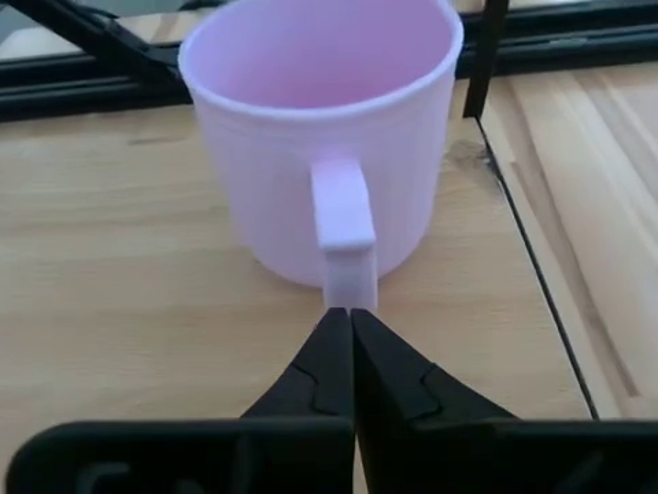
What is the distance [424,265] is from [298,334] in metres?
0.061

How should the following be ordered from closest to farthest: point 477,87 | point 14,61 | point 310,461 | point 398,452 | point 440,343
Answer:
point 310,461 < point 398,452 < point 440,343 < point 477,87 < point 14,61

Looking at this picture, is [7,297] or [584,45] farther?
[584,45]

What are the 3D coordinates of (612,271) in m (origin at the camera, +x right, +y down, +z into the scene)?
(0.145, 0.012, 0.232)

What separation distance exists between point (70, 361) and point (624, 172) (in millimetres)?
316

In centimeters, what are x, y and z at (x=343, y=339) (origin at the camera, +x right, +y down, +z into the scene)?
(0.3, 1.8, 8.5)

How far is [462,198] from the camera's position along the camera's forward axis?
8.44 inches

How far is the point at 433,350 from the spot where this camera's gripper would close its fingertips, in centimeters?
6.7

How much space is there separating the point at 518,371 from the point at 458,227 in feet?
0.229

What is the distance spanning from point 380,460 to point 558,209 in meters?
0.231

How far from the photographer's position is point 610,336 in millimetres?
209

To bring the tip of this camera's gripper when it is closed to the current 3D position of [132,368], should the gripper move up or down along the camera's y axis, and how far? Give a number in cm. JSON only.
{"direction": "down", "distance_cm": 2.8}

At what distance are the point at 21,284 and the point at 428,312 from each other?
0.601ft

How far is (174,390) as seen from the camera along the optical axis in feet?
0.531

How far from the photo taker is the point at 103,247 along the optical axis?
0.692ft

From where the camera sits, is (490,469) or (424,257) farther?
(424,257)

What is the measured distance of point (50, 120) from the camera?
36.6cm

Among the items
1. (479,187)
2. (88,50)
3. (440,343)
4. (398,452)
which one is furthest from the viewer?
(88,50)

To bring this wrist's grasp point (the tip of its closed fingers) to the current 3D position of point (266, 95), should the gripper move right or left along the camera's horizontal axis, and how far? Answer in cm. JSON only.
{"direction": "left", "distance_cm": 3.1}

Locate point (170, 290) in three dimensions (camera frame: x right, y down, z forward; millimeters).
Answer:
(-69, 19, 192)

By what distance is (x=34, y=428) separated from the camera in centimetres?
15.6

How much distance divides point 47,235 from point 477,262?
20.8 centimetres

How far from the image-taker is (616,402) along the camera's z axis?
190 millimetres

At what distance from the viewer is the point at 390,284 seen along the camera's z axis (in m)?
0.186

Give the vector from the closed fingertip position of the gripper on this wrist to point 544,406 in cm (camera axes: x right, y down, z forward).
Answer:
(6.5, 3.4, 4.0)

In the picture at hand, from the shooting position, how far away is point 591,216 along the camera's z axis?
0.840 feet

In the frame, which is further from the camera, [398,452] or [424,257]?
[424,257]
